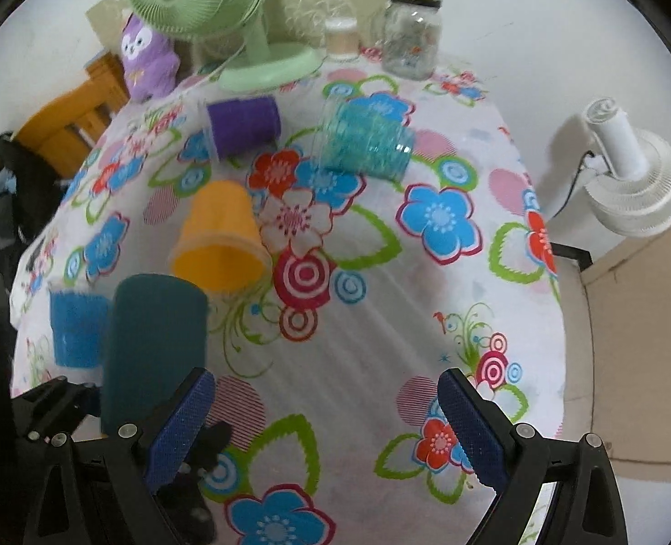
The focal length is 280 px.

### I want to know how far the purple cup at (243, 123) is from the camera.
9.6 inches

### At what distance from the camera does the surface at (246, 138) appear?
10.1 inches

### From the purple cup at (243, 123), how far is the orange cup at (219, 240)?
5.9 inches

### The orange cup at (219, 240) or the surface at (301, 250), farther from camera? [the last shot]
the surface at (301, 250)

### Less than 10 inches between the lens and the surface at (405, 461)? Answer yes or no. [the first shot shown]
yes

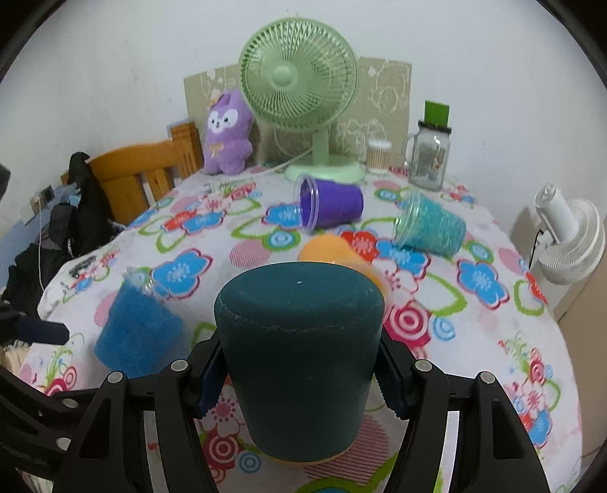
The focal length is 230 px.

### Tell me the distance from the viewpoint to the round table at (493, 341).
6.4 inches

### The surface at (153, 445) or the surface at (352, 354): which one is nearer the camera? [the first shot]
the surface at (153, 445)

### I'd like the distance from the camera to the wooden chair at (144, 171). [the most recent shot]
24.6 inches

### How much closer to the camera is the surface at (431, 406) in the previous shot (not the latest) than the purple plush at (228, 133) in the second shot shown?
11.5 inches

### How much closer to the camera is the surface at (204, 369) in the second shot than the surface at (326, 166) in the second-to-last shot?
6.7 inches

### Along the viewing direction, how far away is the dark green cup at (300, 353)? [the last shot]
2.8 inches

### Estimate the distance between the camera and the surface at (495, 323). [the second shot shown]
7.0 inches

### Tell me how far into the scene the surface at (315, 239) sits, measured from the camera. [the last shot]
8.5 inches

